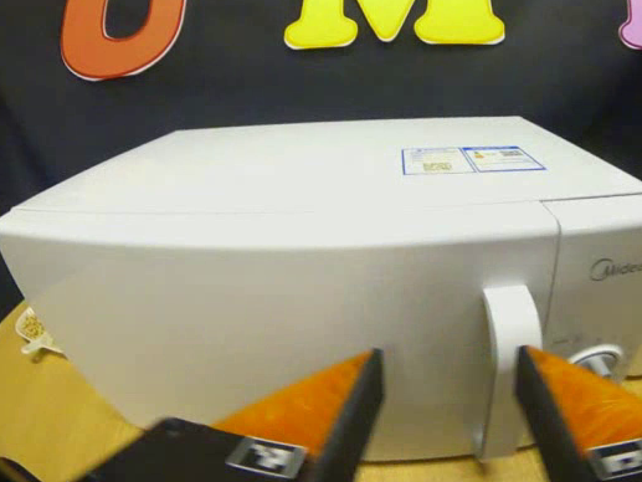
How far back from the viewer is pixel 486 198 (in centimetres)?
16.9

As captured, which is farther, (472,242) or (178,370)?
(178,370)

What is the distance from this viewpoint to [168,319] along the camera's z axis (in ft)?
0.63

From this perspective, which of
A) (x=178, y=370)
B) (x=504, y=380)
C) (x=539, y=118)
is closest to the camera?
(x=504, y=380)

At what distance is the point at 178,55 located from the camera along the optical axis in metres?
0.55

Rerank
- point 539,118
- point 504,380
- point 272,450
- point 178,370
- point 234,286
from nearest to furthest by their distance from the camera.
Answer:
point 272,450
point 504,380
point 234,286
point 178,370
point 539,118

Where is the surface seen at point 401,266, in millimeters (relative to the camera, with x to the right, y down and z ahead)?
(32, 12, 159)

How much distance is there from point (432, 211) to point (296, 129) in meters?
0.24

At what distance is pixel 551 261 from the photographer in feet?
0.48

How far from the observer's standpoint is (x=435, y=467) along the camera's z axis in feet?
0.86

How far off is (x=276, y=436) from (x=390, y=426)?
159mm

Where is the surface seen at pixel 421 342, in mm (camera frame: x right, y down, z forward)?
(44, 55, 180)

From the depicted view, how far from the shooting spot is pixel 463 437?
0.764 feet

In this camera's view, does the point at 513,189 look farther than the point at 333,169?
No

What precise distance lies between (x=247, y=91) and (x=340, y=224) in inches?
19.33

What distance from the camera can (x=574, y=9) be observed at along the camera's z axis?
0.44m

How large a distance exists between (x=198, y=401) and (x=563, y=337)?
218mm

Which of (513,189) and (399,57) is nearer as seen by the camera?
(513,189)

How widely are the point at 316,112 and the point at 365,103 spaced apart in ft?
0.25

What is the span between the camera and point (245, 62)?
0.55 meters

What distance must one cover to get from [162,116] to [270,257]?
0.54m

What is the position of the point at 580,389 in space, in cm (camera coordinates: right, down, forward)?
(7.2, 5.5, 9.4)

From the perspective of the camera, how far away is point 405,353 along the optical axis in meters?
0.18
